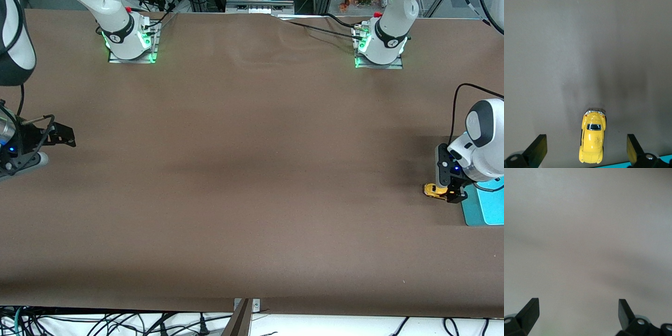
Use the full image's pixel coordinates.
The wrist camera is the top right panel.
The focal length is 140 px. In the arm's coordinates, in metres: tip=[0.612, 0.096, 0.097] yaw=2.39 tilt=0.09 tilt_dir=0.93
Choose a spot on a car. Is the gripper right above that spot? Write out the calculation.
Car: pixel (593, 137)
Spot straight below the gripper: (589, 113)
Gap right in the picture: about 0.007 m
Gap up in the picture: about -0.035 m
Picture right, in the arm's axes = (cos(yaw), sin(yaw)) = (cos(2.39), sin(2.39)) = (-0.731, 0.683)
Picture up, in the arm's axes = (-sin(yaw), cos(yaw)) = (-0.683, -0.731)
Move = gap right * picture right + gap up * picture up = 0.007 * (-0.731, 0.683) + (-0.035) * (-0.683, -0.731) = (0.019, 0.030) m
Target = tip + move = (0.612, 0.096) + (0.019, 0.030) = (0.631, 0.126) m
Distance to move = sqrt(0.019^2 + 0.030^2) = 0.036 m
Lined up (within 0.02 m)? 0.036 >= 0.02, so no
